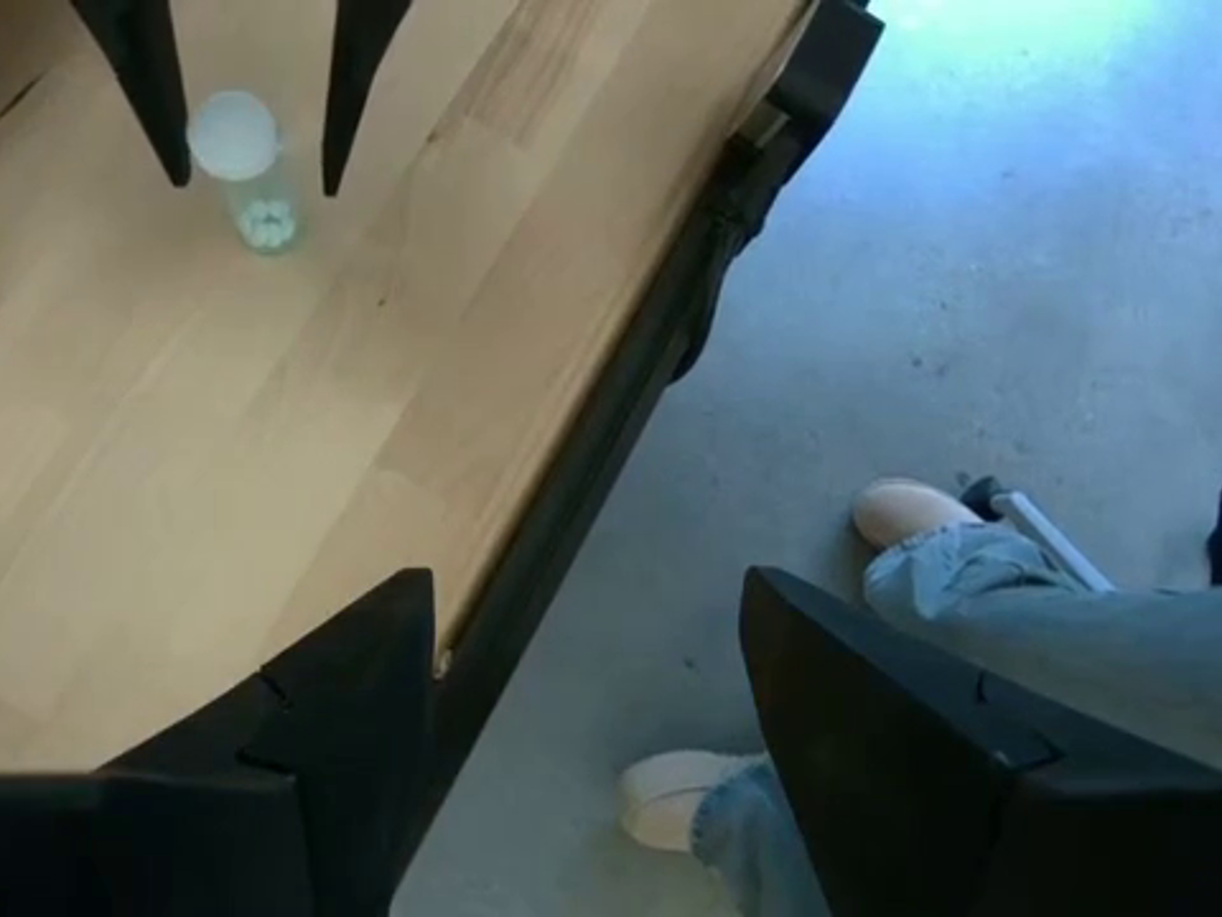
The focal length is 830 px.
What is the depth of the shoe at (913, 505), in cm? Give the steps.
Real size ≈ 12.6 cm
Edges: (854, 523), (951, 494)
Size in pixels = sqrt((951 - 854)^2 + (523 - 494)^2) = 101 px
Depth = focal length * real size / size in pixels = 830 * 12.6 / 101 = 103.5 cm
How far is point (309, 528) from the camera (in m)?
0.28
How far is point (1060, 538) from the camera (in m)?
1.07
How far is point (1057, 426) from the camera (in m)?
1.21
